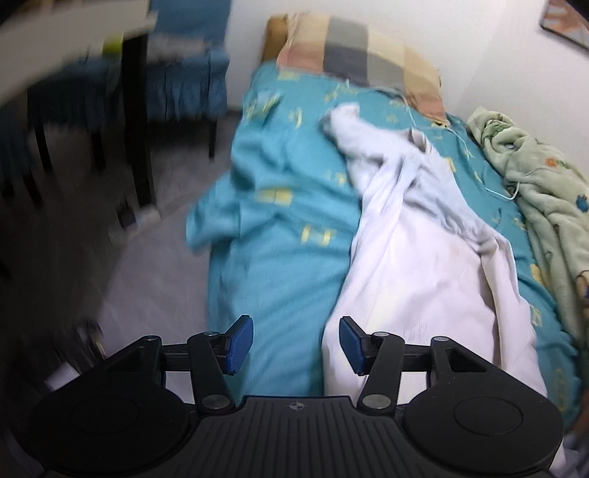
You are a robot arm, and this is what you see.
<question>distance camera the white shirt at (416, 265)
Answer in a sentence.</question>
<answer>Measured from the camera, the white shirt at (416, 265) is 286 millimetres away.</answer>
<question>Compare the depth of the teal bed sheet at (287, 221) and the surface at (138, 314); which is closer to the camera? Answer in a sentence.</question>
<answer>Looking at the teal bed sheet at (287, 221) and the surface at (138, 314), what sits nearer the lens is the teal bed sheet at (287, 221).</answer>
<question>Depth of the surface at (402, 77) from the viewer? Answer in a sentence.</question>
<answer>The surface at (402, 77) appears at a camera distance of 863 millimetres.</answer>
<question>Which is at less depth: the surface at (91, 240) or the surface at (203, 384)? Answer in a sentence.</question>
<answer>The nearer to the camera, of the surface at (91, 240) and the surface at (203, 384), is the surface at (203, 384).</answer>
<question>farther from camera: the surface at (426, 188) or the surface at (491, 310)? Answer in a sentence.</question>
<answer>Between the surface at (491, 310) and the surface at (426, 188), the one that lies farther from the camera is the surface at (426, 188).</answer>
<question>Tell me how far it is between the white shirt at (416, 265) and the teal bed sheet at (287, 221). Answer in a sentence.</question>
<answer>The white shirt at (416, 265) and the teal bed sheet at (287, 221) sit about 156 millimetres from each other.</answer>
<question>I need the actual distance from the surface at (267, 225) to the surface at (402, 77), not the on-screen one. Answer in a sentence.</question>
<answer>Going straight from the surface at (267, 225) to the surface at (402, 77) covers 982 millimetres.</answer>
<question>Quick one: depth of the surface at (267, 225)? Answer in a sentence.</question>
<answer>In camera coordinates, the surface at (267, 225) has a depth of 319 millimetres.</answer>
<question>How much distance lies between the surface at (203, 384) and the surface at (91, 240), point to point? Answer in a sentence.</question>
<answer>The vector from the surface at (203, 384) to the surface at (91, 240) has a length of 855 millimetres.</answer>
